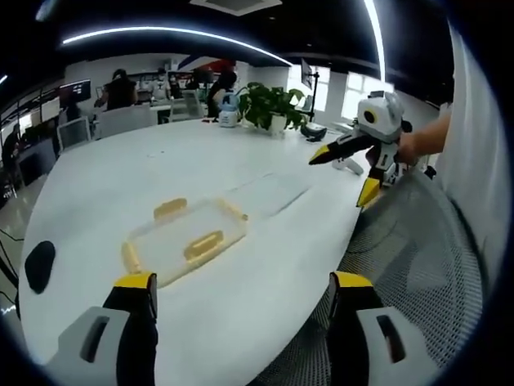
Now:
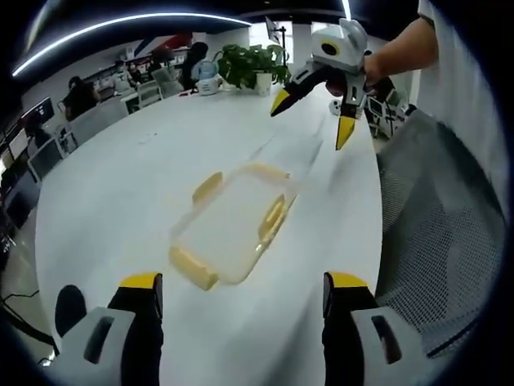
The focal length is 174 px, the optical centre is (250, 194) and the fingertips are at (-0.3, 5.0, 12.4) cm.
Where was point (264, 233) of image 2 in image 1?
[190, 256]
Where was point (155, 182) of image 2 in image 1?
[141, 193]
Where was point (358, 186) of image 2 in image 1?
[318, 240]
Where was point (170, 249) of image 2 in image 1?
[123, 244]
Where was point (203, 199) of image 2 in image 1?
[163, 216]
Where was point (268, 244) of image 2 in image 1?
[197, 267]
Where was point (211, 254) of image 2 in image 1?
[150, 259]
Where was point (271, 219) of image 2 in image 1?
[200, 247]
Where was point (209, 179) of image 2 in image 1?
[171, 202]
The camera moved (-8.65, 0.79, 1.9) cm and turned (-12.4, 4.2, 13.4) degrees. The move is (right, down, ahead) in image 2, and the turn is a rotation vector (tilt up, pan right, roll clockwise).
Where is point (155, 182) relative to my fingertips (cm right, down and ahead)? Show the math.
Match in image 1: (141, 193)
Lens distortion: too large to triangulate
Estimated depth ≈ 28.2 cm
Right of the camera ≈ -17.3 cm
Down from the camera ≈ -2.1 cm
Offset = (right, down, depth) - fingertips = (-17.3, -2.1, 28.2) - (-0.3, 5.0, 12.4) = (-17.0, -7.1, 15.8) cm
Between the fingers? no
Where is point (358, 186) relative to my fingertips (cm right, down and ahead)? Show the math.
Match in image 1: (318, 240)
Lens distortion: too large to triangulate
Estimated depth ≈ 26.0 cm
Right of the camera ≈ 18.8 cm
Down from the camera ≈ -1.4 cm
Offset = (right, down, depth) - fingertips = (18.8, -1.4, 26.0) - (-0.3, 5.0, 12.4) = (19.1, -6.4, 13.6) cm
Between the fingers? no
